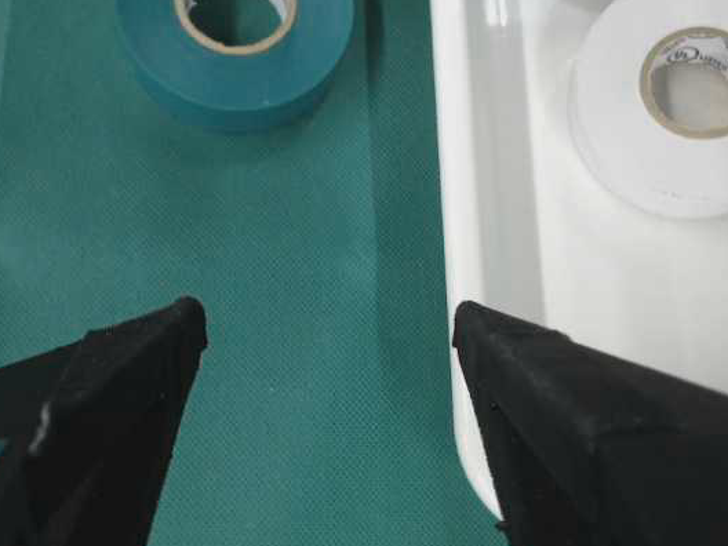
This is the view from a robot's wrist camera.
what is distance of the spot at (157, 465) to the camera I'd say 5.1 in.
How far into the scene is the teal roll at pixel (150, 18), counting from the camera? About 10.5 in.
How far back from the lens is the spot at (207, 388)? I'd say 10.3 in.
